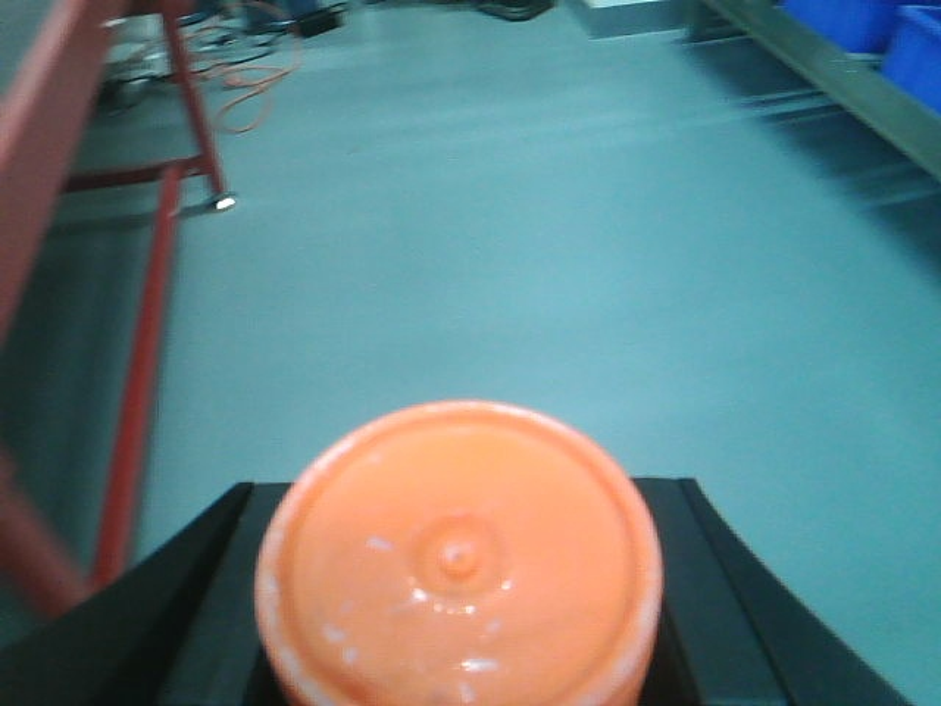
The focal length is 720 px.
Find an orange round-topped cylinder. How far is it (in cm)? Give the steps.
Pixel: (462, 558)
Opposite edges: (260, 553), (659, 553)
Size in the image = 659 − 260 = 399 px
Actual size ≈ 5.5 cm
Depth = focal length × actual size ÷ size in the image = 720 × 5.5 ÷ 399 = 9.9 cm
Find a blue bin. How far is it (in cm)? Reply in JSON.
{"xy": [913, 59], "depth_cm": 156.2}
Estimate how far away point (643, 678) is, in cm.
9.4
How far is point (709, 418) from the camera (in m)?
1.387
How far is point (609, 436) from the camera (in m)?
1.376
